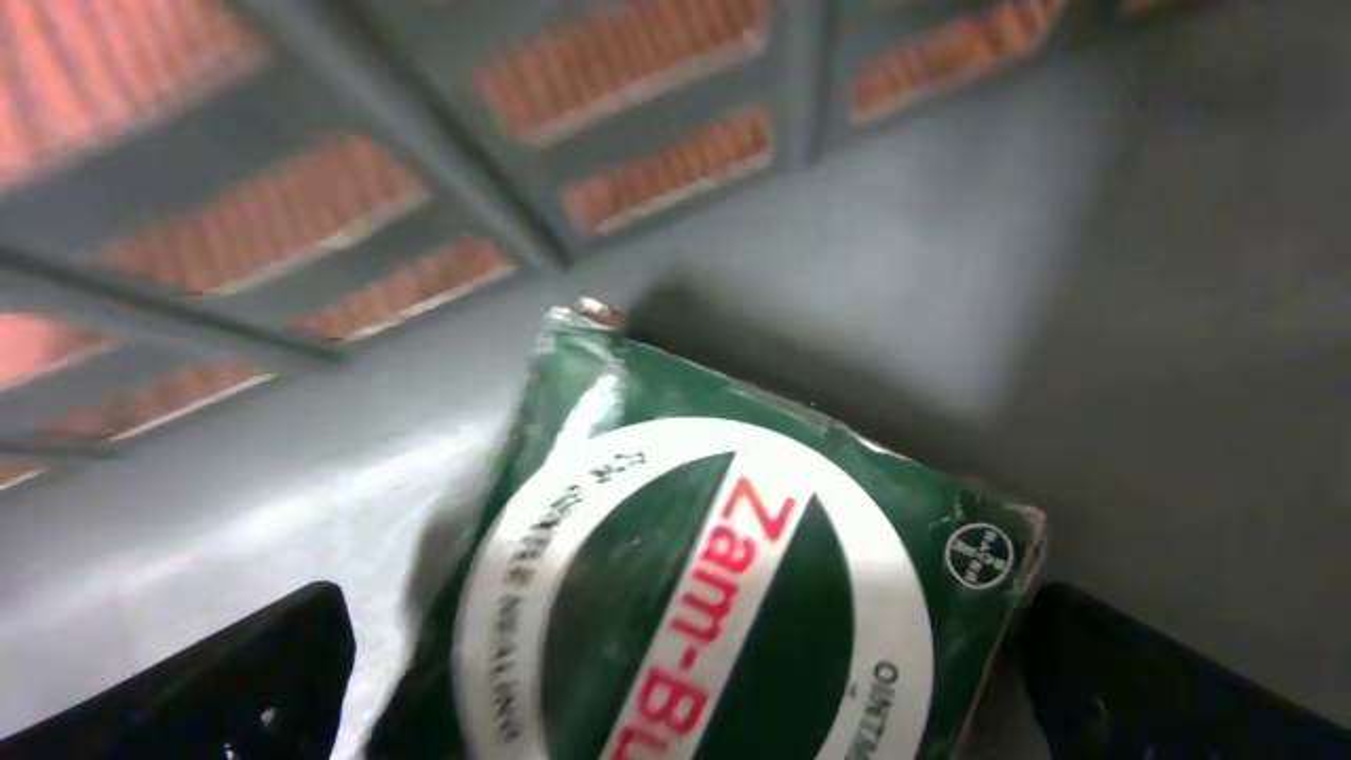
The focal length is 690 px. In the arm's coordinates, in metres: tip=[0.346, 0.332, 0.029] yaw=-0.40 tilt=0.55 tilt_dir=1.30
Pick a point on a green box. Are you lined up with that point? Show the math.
Green box: at (718, 571)
Going straight down, the gripper lands at: (673, 624)
Gap right in the picture ≈ 0.007 m
Gap up in the picture ≈ 0.011 m
Picture right, in the arm's axes = (cos(yaw), sin(yaw)) = (cos(-0.40), sin(-0.40)) = (0.921, -0.389)
Picture up, in the arm's axes = (-sin(yaw), cos(yaw)) = (0.389, 0.921)
Move = gap right · picture right + gap up · picture up = 0.007 · (0.921, -0.389) + 0.011 · (0.389, 0.921) = (0.011, 0.007) m
Goal = tip + move = (0.346, 0.332) + (0.011, 0.007) = (0.357, 0.339) m
Distance to move = √(0.011² + 0.007²) = 0.013 m
Lined up (within 0.02 m)? 0.013 < 0.02, so yes
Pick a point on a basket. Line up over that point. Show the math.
Basket: at (423, 127)
Going straight down, the gripper lands at: (673, 624)
Gap right in the picture ≈ -0.019 m
Gap up in the picture ≈ 0.052 m
Picture right, in the arm's axes = (cos(yaw), sin(yaw)) = (cos(-0.40), sin(-0.40)) = (0.921, -0.389)
Picture up, in the arm's axes = (-sin(yaw), cos(yaw)) = (0.389, 0.921)
Move = gap right · picture right + gap up · picture up = -0.019 · (0.921, -0.389) + 0.052 · (0.389, 0.921) = (0.003, 0.055) m
Goal = tip + move = (0.346, 0.332) + (0.003, 0.055) = (0.349, 0.387) m
Distance to move = √(0.003² + 0.055²) = 0.055 m
Lined up already (within 0.02 m)? 0.055 ≥ 0.02, so no
